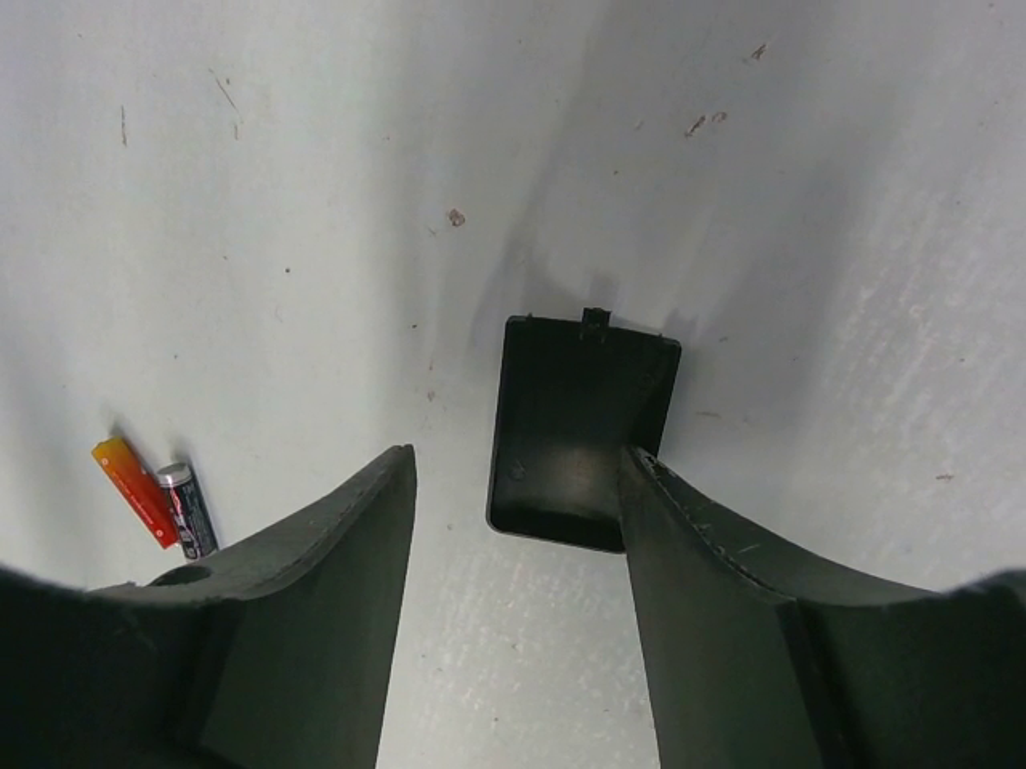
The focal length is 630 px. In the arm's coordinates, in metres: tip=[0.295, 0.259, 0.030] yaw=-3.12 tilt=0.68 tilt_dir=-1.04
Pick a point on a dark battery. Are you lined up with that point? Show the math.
Dark battery: at (177, 479)
Where the gripper would land if it went straight down: (523, 450)
Offset right in the picture ≈ -0.125 m
Offset up in the picture ≈ -0.029 m
Picture right, in the arm's axes = (cos(yaw), sin(yaw)) = (cos(-3.12), sin(-3.12)) = (-1.000, -0.022)
Picture up, in the arm's axes = (-sin(yaw), cos(yaw)) = (0.022, -1.000)
Move = offset right · picture right + offset up · picture up = -0.125 · (-1.000, -0.022) + (-0.029) · (0.022, -1.000) = (0.124, 0.032) m
Target = tip + move = (0.295, 0.259) + (0.124, 0.032) = (0.419, 0.291) m
Distance to move = √(0.124² + 0.032²) = 0.128 m
Lined up (within 0.02 m)? 0.128 ≥ 0.02, so no
